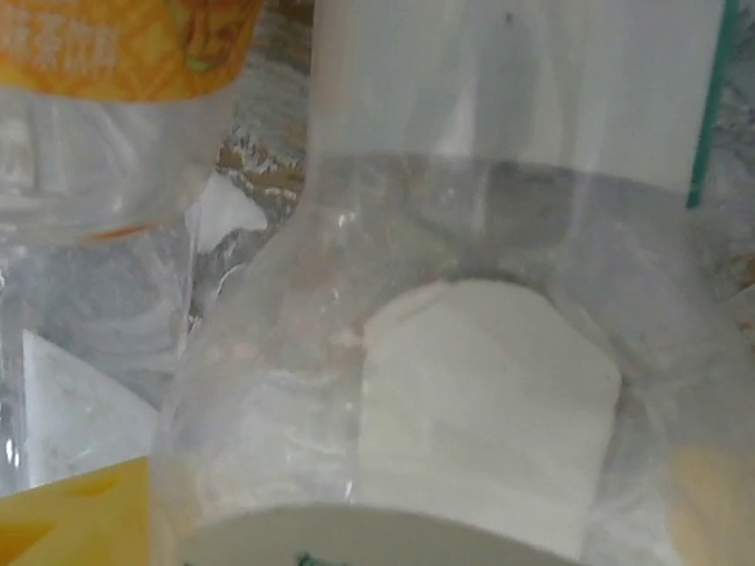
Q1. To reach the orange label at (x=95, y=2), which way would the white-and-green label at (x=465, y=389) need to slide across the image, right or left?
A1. Left

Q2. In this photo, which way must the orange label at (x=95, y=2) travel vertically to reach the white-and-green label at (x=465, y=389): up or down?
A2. Down

